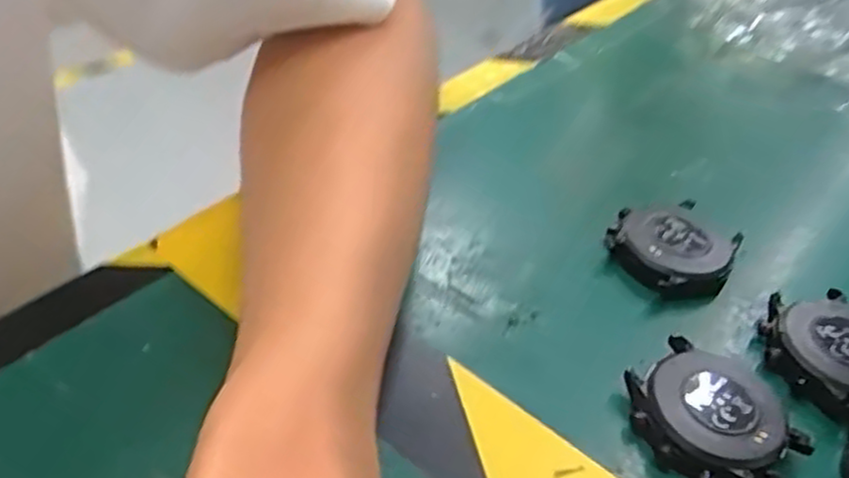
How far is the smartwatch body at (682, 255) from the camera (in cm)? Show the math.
Endpoints: (603, 240), (743, 240)
Actual span ≈ 5.5 cm
Span in the image = 743 - 603 = 140 px
Focal length ≈ 750 px
Depth = focal length · actual span / span in the image = 750 · 5.5 / 140 = 29.5 cm
